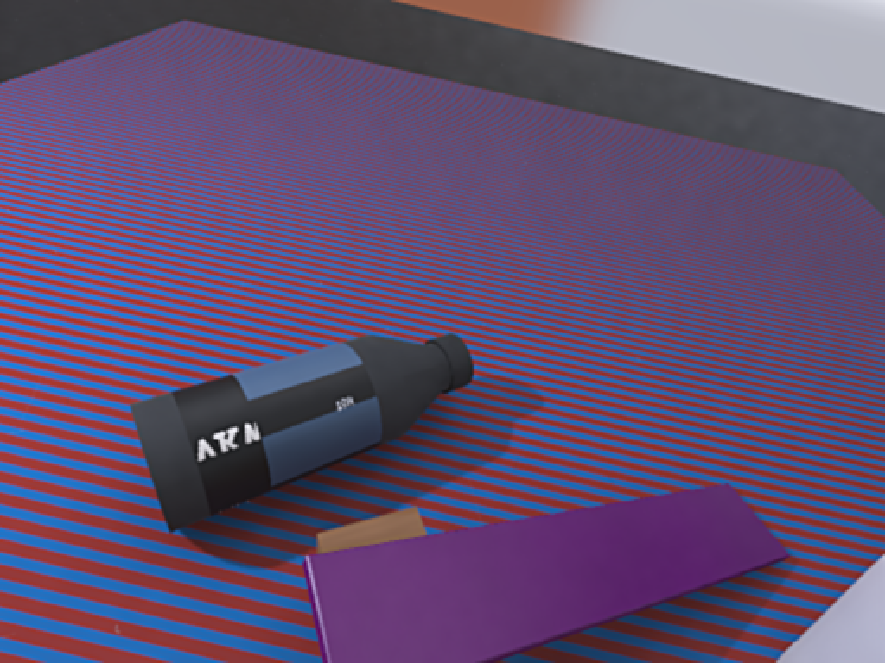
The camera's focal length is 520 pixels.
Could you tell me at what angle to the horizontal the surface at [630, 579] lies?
15°

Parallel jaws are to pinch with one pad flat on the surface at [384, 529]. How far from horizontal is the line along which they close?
90°

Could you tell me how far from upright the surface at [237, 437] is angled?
53°

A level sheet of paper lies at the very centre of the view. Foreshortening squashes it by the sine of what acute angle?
41°

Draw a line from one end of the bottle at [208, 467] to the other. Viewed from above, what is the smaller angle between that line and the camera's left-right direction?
33°

